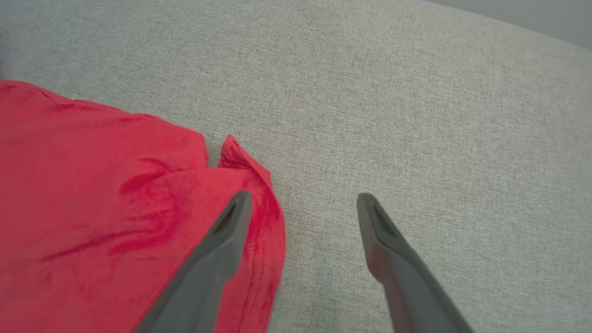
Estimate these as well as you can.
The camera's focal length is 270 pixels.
depth at the point at column 109, row 307:
14cm
Euclidean distance the point at column 466, row 57 to the point at column 297, row 145:
17cm
camera-to-point at column 337, row 214 distance:
17cm
the point at column 291, row 154 camera depth:
18cm
range delta the point at column 572, row 136 minus the point at column 451, row 255:
4cm
